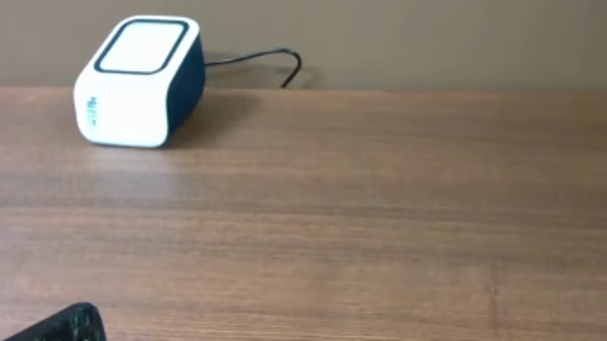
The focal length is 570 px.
- Check whether the width of the white barcode scanner @ column 141, row 80 is under 10 inches. Write 1 for yes and 0 for no.
= 1
- For this image, determine the depth of the white barcode scanner @ column 141, row 80. Report lengths in inches. Digits only.
= 19.6
